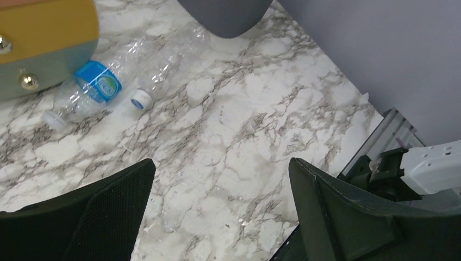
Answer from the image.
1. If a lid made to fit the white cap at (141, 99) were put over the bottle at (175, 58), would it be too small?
Yes.
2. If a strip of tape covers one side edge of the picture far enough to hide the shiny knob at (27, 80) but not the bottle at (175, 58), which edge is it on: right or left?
Left.
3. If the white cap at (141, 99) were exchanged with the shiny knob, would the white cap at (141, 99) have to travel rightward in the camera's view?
No.
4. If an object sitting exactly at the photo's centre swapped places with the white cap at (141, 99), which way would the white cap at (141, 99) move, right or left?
Right.
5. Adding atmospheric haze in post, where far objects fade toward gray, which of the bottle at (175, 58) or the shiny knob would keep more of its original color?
The shiny knob.
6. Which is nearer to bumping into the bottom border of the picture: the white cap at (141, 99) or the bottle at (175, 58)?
The white cap.
